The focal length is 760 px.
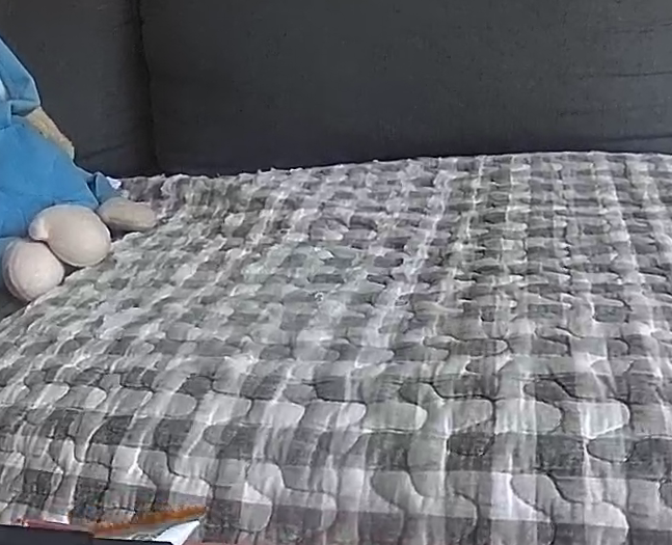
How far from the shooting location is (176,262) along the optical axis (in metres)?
0.528

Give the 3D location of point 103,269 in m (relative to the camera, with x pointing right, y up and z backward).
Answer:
(-0.167, 0.006, -0.546)

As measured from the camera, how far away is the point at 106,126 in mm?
793

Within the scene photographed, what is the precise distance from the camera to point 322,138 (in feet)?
2.319

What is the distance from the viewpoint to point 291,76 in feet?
2.329

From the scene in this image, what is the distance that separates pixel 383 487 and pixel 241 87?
53.7cm

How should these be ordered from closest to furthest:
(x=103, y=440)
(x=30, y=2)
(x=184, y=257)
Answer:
(x=103, y=440) → (x=184, y=257) → (x=30, y=2)

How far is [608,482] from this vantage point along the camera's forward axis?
0.238m

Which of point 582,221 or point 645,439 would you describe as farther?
point 582,221

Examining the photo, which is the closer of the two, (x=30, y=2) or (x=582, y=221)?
(x=582, y=221)

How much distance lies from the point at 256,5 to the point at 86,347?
1.466ft

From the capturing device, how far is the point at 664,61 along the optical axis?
64.3 cm

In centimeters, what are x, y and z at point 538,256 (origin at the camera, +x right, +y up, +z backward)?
(11.5, 1.2, -43.3)

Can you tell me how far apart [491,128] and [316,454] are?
458 millimetres

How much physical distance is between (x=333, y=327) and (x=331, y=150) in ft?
1.187

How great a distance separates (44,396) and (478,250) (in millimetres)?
260

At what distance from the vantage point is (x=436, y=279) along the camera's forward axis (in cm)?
42.6

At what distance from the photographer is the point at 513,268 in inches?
16.27

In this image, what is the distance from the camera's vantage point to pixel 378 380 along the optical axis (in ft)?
1.021

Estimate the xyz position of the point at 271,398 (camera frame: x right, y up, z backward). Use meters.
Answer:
(-0.027, -0.052, -0.317)

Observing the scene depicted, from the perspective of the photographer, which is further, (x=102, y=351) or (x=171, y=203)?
(x=171, y=203)

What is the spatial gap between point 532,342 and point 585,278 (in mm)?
87

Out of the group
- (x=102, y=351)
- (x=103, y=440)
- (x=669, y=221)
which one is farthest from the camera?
(x=669, y=221)
